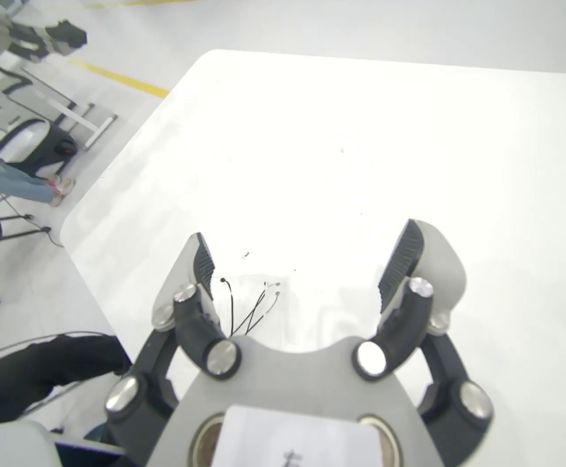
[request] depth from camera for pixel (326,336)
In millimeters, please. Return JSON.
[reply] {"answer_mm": 218}
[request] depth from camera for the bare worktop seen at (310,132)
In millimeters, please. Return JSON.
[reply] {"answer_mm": 333}
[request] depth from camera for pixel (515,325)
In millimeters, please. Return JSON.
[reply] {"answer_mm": 177}
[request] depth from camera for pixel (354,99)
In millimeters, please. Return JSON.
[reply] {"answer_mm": 329}
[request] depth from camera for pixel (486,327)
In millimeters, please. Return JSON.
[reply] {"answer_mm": 183}
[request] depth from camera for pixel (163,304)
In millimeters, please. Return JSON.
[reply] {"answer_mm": 81}
